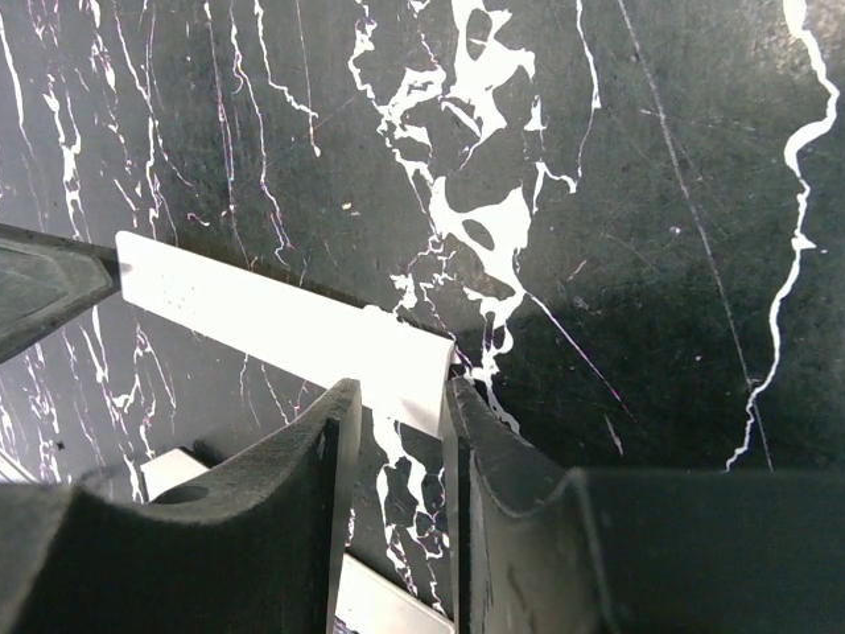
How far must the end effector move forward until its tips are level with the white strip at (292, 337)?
1.4 inches

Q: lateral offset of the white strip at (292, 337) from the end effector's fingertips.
left 1.4 inches

